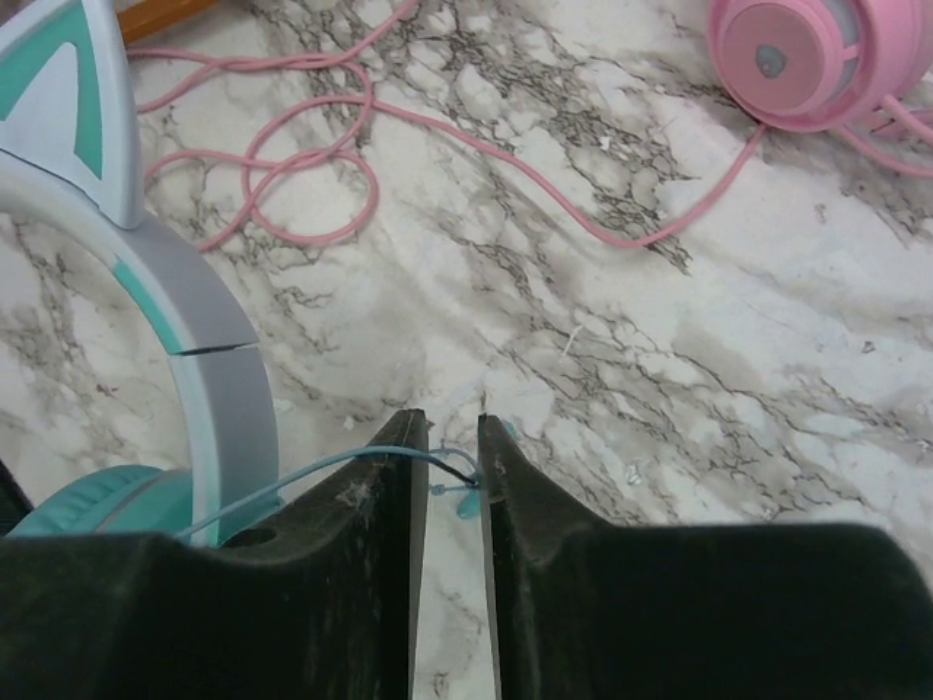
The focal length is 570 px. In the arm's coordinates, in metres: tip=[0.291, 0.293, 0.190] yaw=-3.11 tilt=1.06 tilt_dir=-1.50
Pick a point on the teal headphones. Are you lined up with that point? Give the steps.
Teal headphones: pixel (69, 131)
Where the gripper would land if lowered straight down: (486, 447)
Offset right in the image ≈ -0.073 m
Offset up in the image ≈ 0.060 m
Image right, in the arm's axes = (cos(yaw), sin(yaw)) = (cos(-3.11), sin(-3.11)) = (-1.000, -0.032)
Image up, in the arm's axes = (-sin(yaw), cos(yaw)) = (0.032, -1.000)
Move = offset right × image right + offset up × image up = -0.073 × (-1.000, -0.032) + 0.060 × (0.032, -1.000) = (0.075, -0.058) m
Target = tip + move = (0.291, 0.293) + (0.075, -0.058) = (0.366, 0.235) m
Length of the move = √(0.075² + (-0.058)²) = 0.095 m
Lined up (within 0.02 m)? 0.095 ≥ 0.02, so no
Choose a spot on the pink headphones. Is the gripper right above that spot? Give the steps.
Pink headphones: pixel (808, 64)
Where the gripper would land if lowered straight down: (486, 447)
Offset right in the image ≈ 0.160 m
Offset up in the image ≈ 0.172 m
Image right, in the arm's axes = (cos(yaw), sin(yaw)) = (cos(-3.11), sin(-3.11)) = (-1.000, -0.032)
Image up, in the arm's axes = (-sin(yaw), cos(yaw)) = (0.032, -1.000)
Move = offset right × image right + offset up × image up = 0.160 × (-1.000, -0.032) + 0.172 × (0.032, -1.000) = (-0.154, -0.177) m
Target = tip + move = (0.291, 0.293) + (-0.154, -0.177) = (0.137, 0.116) m
Length of the move = √((-0.154)² + (-0.177)²) = 0.235 m
Lined up (within 0.02 m)? 0.235 ≥ 0.02, so no
